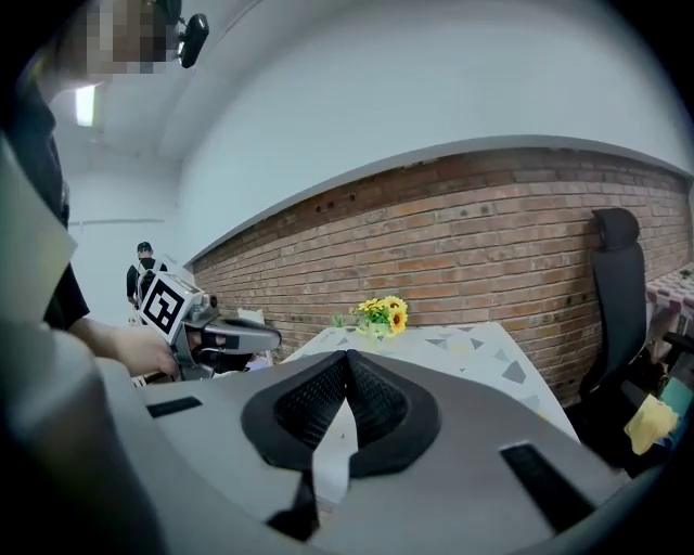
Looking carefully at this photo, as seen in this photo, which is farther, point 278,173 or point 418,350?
point 278,173

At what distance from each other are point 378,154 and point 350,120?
223 mm

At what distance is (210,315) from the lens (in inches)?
7.59

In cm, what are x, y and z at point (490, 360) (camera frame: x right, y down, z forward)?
(39.6, 24.4, 34.4)

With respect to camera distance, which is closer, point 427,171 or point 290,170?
point 427,171

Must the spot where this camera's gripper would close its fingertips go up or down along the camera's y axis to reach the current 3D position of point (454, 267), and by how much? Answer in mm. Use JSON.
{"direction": "up", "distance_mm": 78}

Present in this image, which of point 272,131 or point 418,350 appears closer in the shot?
point 418,350

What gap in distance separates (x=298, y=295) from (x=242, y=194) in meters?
0.725

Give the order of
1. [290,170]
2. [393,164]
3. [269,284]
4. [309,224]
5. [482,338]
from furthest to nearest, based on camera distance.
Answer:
[269,284] > [309,224] > [290,170] > [393,164] > [482,338]

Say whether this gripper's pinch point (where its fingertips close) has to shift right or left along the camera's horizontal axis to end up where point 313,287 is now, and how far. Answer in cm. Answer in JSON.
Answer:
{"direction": "left", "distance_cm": 18.5}

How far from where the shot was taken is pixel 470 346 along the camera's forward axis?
43.8 centimetres

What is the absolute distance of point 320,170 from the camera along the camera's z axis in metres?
0.616

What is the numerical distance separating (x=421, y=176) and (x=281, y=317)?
43.49 inches

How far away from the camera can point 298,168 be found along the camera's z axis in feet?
2.163

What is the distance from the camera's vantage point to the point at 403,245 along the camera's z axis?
25.80 inches

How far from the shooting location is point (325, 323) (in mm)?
871

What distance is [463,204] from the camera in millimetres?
534

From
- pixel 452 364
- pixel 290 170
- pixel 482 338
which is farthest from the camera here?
pixel 290 170

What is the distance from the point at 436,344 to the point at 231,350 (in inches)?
23.08

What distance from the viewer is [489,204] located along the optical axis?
0.490m

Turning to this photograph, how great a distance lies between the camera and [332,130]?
0.568 meters

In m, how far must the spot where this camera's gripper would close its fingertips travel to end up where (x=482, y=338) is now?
0.605

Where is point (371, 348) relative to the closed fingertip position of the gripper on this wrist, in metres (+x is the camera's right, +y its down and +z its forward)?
(0.088, 0.224, 0.467)

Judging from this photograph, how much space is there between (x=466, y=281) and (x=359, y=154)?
641mm

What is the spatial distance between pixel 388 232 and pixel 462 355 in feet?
1.730

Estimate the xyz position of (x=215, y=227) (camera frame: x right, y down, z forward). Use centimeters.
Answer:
(-105.6, -36.7, 105.8)

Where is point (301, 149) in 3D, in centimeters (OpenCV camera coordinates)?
(-22.0, -57.8, 64.0)
